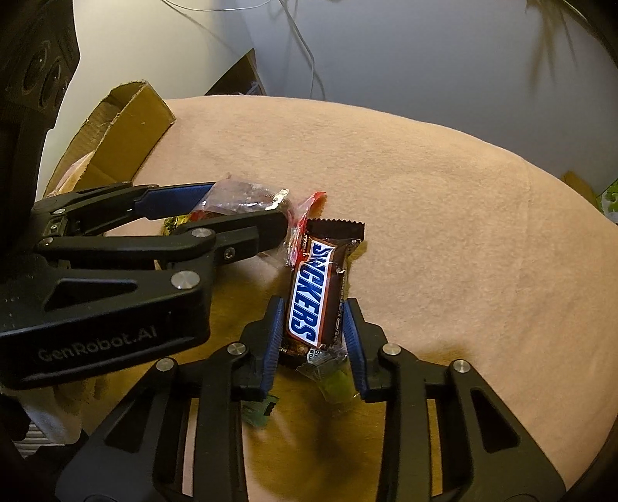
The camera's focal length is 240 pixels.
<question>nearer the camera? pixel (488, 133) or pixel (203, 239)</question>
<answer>pixel (203, 239)</answer>
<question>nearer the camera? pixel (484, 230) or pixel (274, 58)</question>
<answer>pixel (484, 230)</answer>
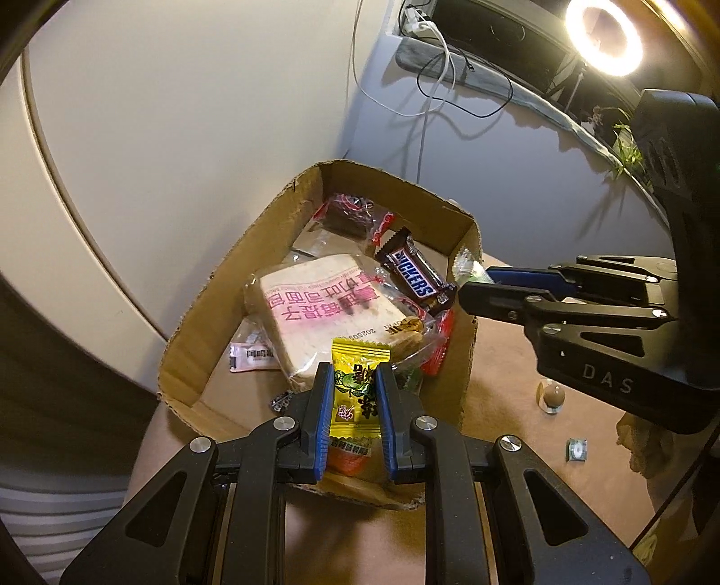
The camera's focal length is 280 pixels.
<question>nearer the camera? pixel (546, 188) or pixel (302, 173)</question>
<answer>pixel (302, 173)</answer>
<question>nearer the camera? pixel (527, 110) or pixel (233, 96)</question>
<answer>pixel (233, 96)</answer>
